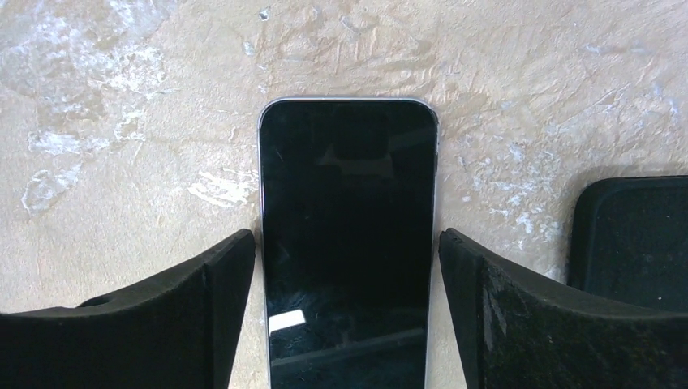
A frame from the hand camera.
Ignoring sideways offset, the glossy black rectangular phone at (x=350, y=149) is ahead of the fingertips along the gripper's pointing direction by 2.4 cm.
